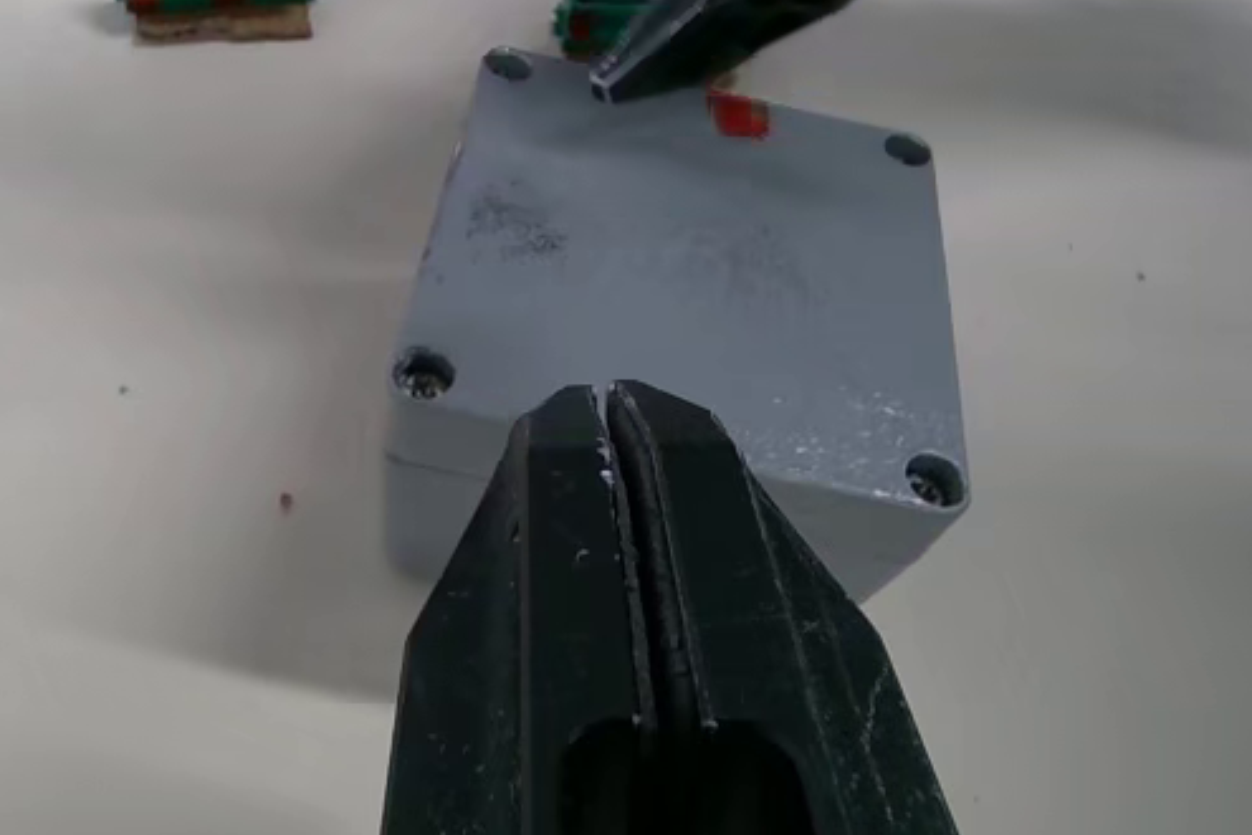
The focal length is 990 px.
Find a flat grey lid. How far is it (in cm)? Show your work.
Location: (701, 274)
Edges: (422, 259), (947, 292)
Size in pixels = √((947 - 422)² + (292 - 259)²) = 526 px
Real size ≈ 7.4 cm
Distance from the camera = focal length × real size / size in pixels = 990 × 7.4 / 526 = 13.9 cm
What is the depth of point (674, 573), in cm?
6.4
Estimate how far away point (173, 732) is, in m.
0.13
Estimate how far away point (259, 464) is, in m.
0.16
